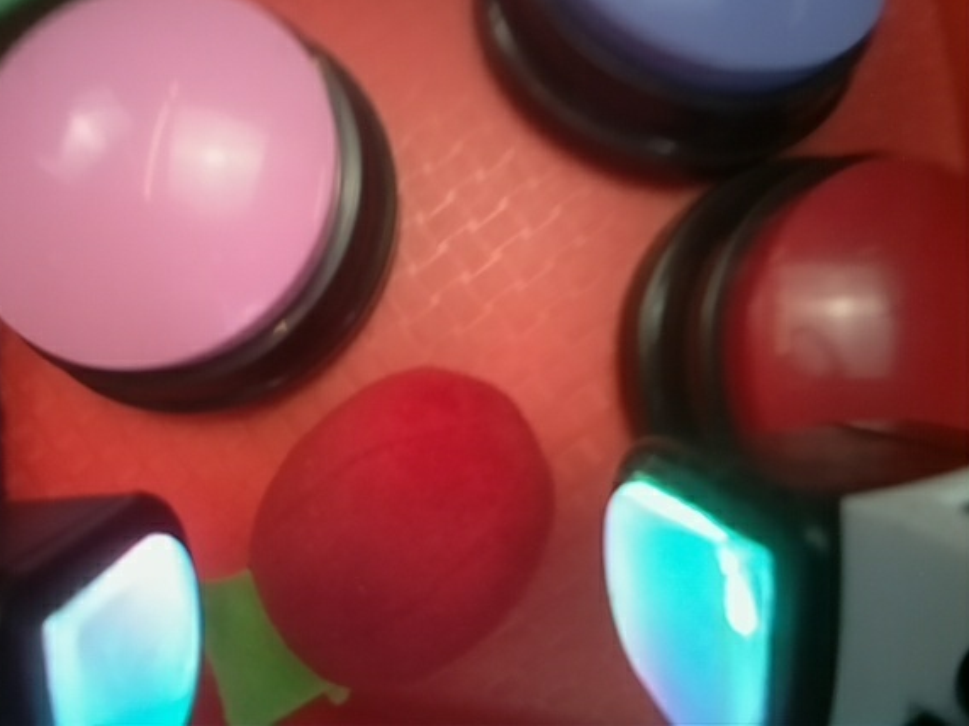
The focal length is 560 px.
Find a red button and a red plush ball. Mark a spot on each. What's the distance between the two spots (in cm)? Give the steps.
Red button: at (852, 312), depth ~ 8.7 cm
Red plush ball: at (399, 526), depth ~ 7.8 cm
Gap across the image ~ 8.0 cm
Depth gap = 8.7 - 7.8 = 0.9 cm
Distance = sqrt(gap across the image**2 + depth gap**2) = sqrt(8.0**2 + 0.9**2) = 8.1 cm
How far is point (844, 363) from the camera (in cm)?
8.6
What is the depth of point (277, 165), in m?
0.093
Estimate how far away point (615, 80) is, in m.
0.103
